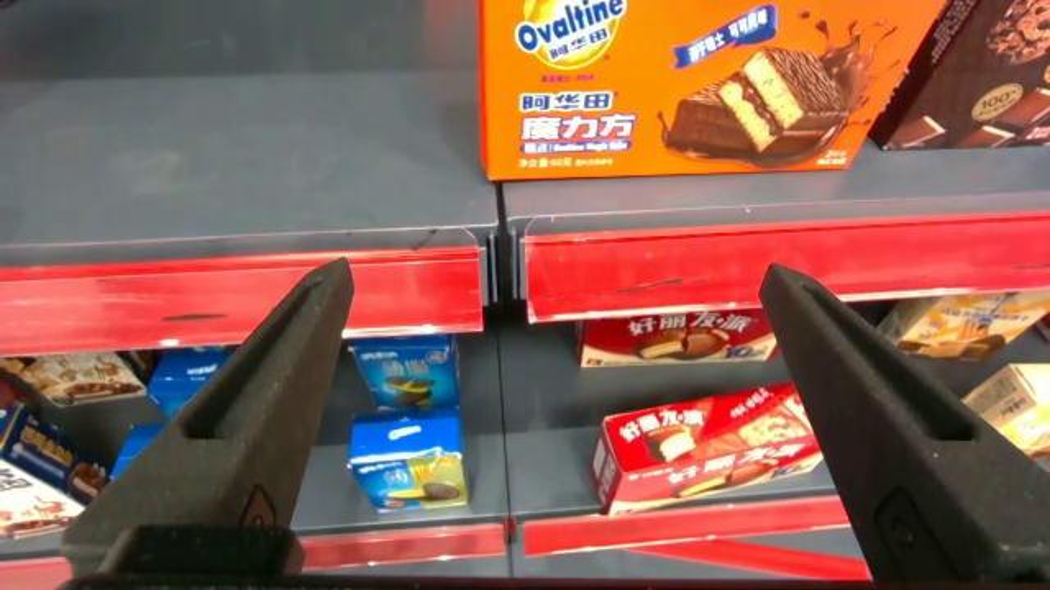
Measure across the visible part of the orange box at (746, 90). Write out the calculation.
Physical size ≈ 17.2 cm
Edge pixels: (483, 90), (893, 90)
Size in the image = 893 − 483 = 410 px
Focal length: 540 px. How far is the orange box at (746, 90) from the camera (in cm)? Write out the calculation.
Distance from the camera = focal length × physical size / size in the image = 540 × 17.2 / 410 = 22.7 cm
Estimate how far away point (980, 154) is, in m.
0.262
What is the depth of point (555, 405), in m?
0.637
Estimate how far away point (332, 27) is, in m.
0.350
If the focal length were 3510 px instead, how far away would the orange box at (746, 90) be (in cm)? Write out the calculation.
Distance from the camera = focal length × physical size / size in the image = 3510 × 17.2 / 410 = 147.2 cm
